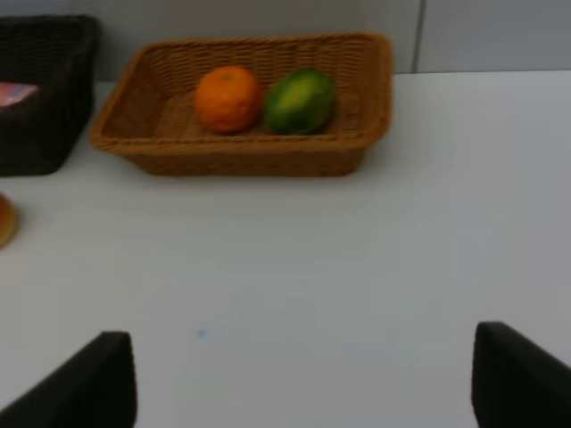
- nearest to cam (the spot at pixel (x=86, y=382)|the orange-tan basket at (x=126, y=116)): The spot at pixel (x=86, y=382).
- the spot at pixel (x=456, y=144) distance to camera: 56 centimeters.
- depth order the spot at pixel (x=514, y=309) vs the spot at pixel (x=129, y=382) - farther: The spot at pixel (x=514, y=309).
